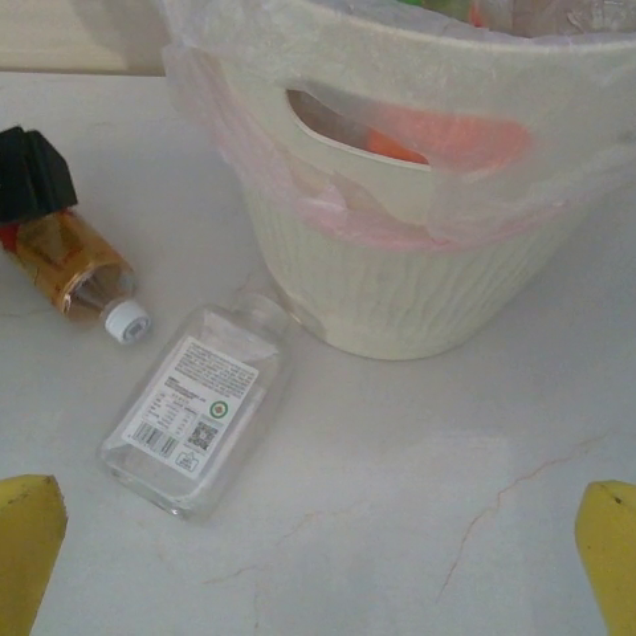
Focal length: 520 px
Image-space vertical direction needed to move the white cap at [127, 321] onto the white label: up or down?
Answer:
down
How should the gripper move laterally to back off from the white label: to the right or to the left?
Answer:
right
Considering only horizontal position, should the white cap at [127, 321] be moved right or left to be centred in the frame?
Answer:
right
